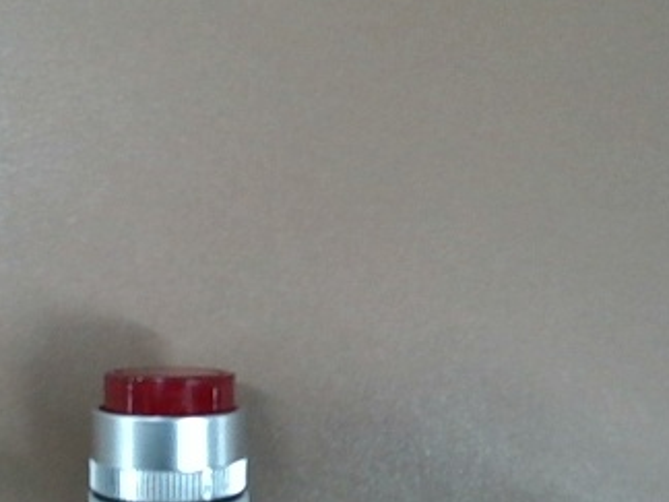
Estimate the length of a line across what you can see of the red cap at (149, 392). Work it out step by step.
Actual span: about 2.3 cm
Edges: (104, 392), (234, 392)
Apparent span = 234 - 104 = 130 px
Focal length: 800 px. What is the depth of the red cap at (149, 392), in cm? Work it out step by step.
Depth = focal length * actual span / apparent span = 800 * 2.3 / 130 = 14.2 cm
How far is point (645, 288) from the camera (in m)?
0.180
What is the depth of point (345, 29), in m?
0.166
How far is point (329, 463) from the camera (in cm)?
17.2
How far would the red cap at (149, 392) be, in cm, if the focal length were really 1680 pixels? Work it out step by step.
Depth = focal length * actual span / apparent span = 1680 * 2.3 / 130 = 29.7 cm
